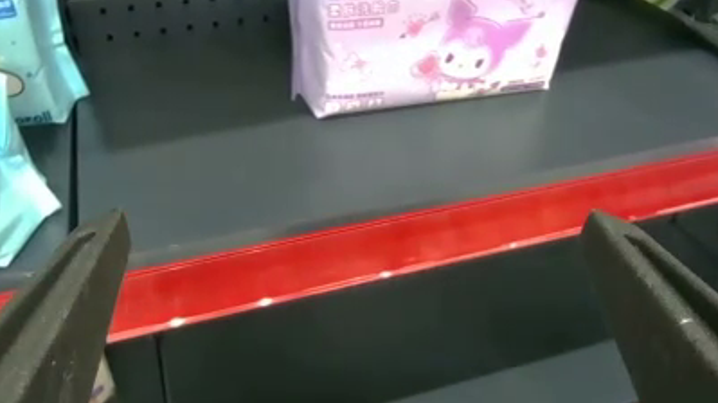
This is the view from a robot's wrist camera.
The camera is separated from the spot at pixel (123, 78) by 0.514 m.
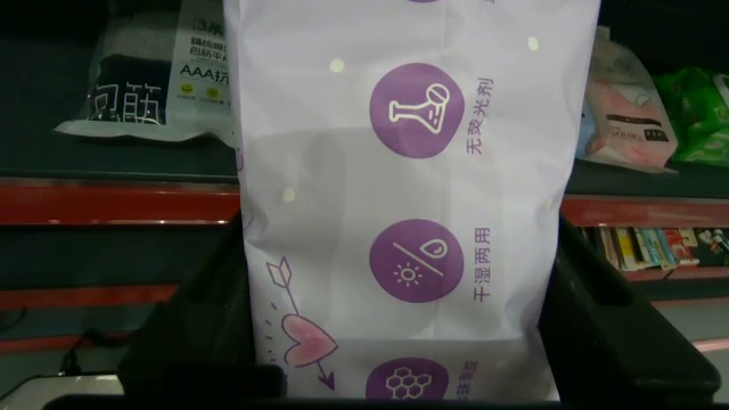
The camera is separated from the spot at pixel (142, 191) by 0.309 m.
